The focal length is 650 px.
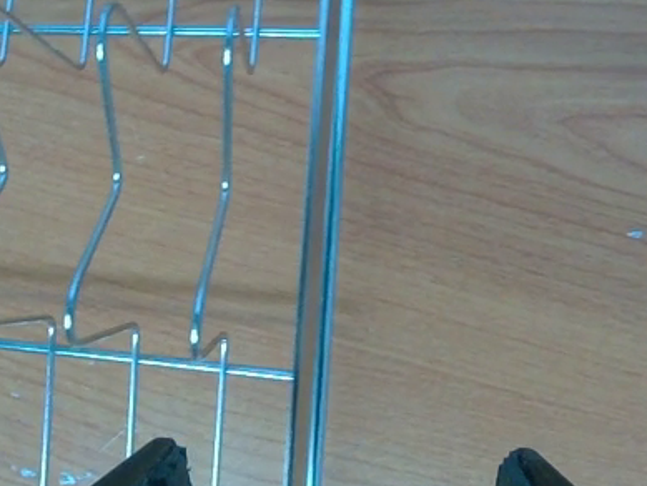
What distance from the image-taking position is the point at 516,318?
0.216m

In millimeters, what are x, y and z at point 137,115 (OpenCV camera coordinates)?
(-69, -47, 245)

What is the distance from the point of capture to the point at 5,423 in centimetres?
24.9

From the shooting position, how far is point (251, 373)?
0.758 ft

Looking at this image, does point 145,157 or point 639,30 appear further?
point 145,157

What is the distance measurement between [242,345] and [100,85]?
4.40 inches

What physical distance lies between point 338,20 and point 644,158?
0.377ft

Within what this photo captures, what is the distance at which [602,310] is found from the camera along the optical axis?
21.1cm

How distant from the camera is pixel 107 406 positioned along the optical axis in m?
0.241

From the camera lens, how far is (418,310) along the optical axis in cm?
22.2

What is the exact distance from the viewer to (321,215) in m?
0.230

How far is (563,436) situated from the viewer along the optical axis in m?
0.211

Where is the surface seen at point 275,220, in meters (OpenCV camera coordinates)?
(-0.017, -0.008, 0.233)

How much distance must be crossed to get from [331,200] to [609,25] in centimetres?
11.0

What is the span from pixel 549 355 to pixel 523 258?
33 mm

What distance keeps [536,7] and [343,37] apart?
0.067 m

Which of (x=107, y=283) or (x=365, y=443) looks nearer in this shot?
(x=365, y=443)

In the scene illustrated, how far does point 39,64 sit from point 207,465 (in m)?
0.165

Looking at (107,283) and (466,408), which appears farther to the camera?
(107,283)

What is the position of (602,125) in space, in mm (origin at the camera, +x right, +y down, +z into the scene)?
(93, -39, 214)

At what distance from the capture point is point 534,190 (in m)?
0.217
